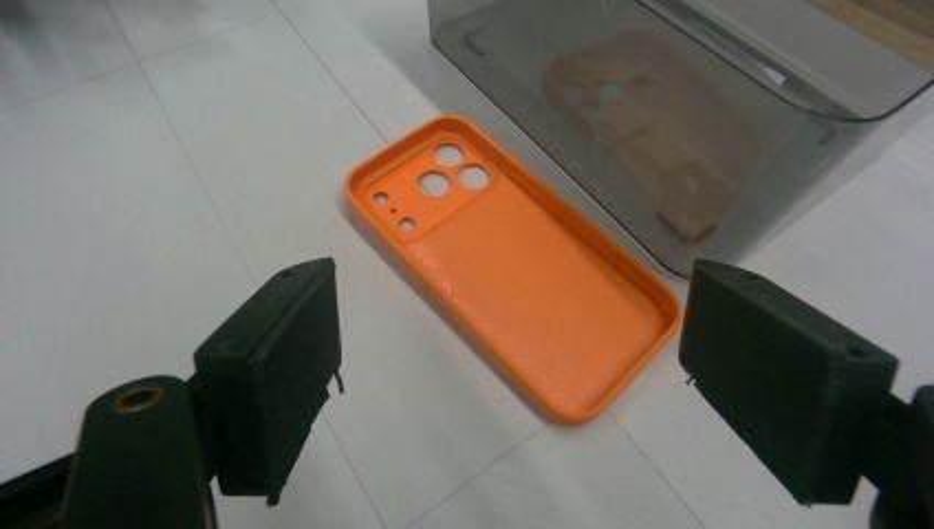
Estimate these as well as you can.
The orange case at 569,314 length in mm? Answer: It measures roughly 156 mm.
